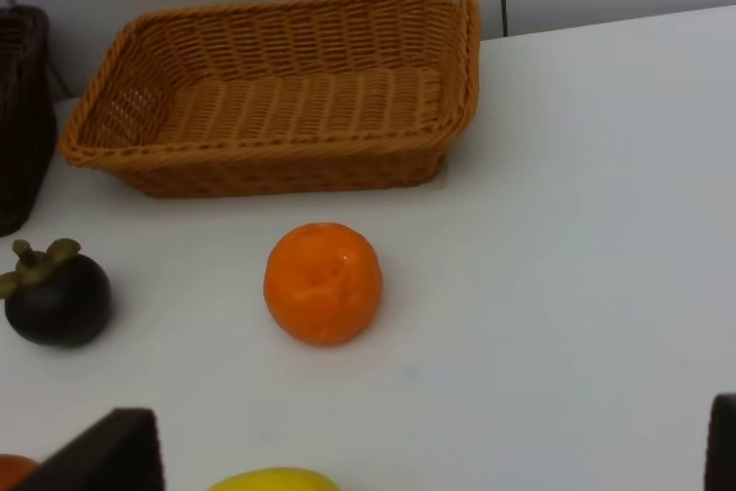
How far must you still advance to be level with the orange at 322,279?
30.5 centimeters along the approach axis.
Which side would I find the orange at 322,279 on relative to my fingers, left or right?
For the orange at 322,279, it's left.
